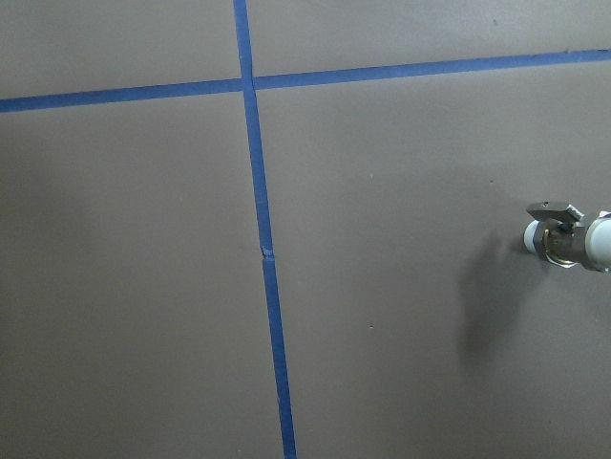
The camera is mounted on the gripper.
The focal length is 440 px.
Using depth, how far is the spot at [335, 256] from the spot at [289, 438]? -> 15.1 cm
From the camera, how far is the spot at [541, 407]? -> 37.6 cm
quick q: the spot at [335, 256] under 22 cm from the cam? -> no
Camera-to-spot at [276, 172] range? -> 35.2 cm
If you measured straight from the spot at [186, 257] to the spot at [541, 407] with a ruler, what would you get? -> 32.2 cm
